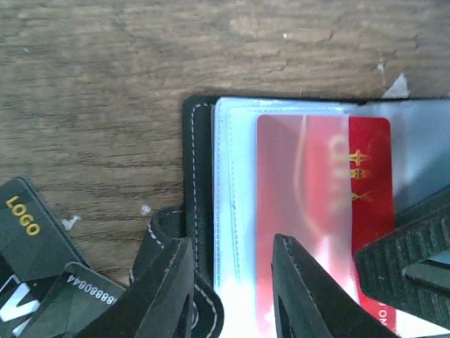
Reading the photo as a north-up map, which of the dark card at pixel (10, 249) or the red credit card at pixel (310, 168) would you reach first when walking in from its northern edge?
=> the red credit card
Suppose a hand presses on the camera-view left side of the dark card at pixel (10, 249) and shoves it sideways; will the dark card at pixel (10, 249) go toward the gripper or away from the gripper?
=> toward the gripper
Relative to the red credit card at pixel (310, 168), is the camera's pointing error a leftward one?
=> yes
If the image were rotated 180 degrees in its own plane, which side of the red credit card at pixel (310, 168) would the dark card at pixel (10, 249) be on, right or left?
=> right
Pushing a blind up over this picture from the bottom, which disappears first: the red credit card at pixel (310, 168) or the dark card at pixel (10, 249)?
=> the dark card
